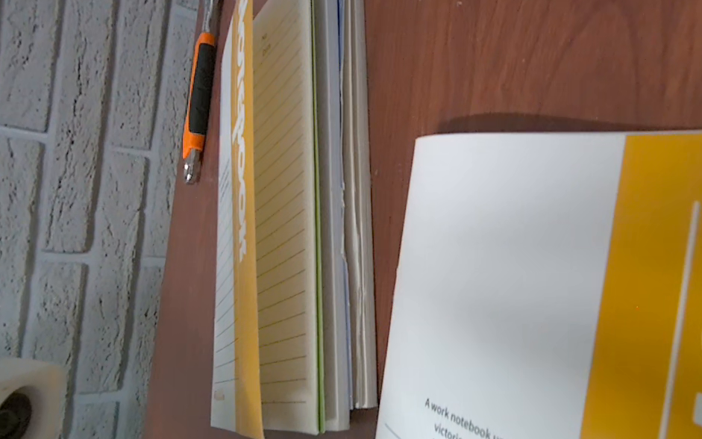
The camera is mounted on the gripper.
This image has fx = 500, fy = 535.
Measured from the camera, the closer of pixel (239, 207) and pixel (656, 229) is pixel (656, 229).
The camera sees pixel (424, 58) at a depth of 18.8cm.
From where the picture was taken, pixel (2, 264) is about 56.9cm away.
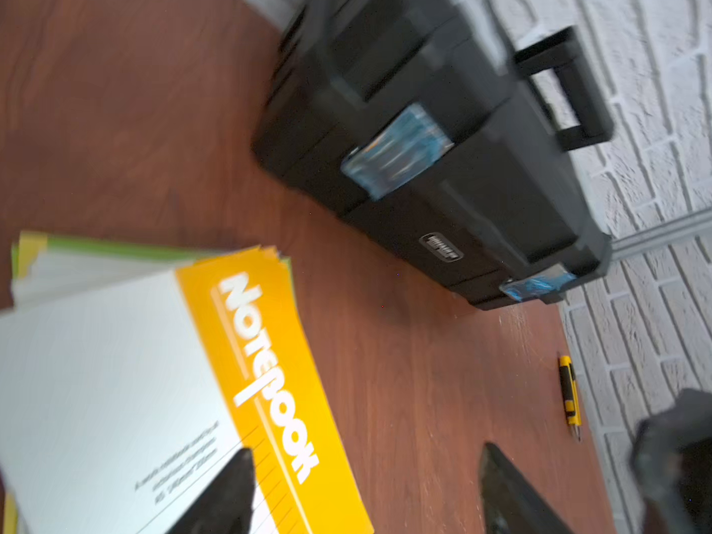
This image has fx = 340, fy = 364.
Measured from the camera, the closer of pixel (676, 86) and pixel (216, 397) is pixel (216, 397).
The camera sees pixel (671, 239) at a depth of 72.9cm.
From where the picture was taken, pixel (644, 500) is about 14.5cm away.
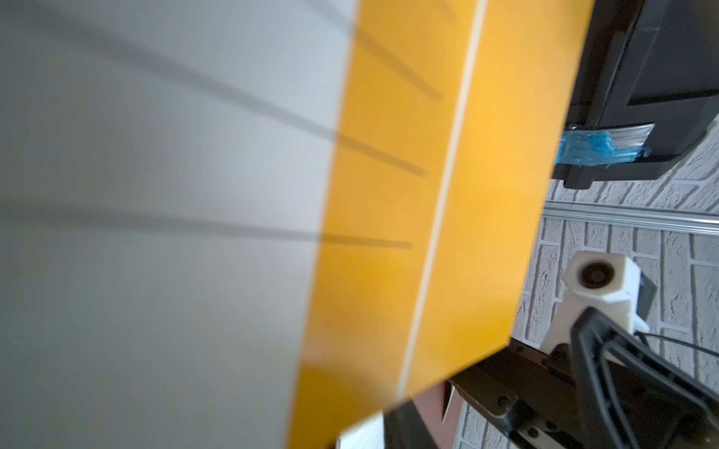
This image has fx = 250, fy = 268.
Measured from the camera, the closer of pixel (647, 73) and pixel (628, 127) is pixel (647, 73).
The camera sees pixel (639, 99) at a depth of 21.4cm.
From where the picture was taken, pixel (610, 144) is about 24.1cm away.
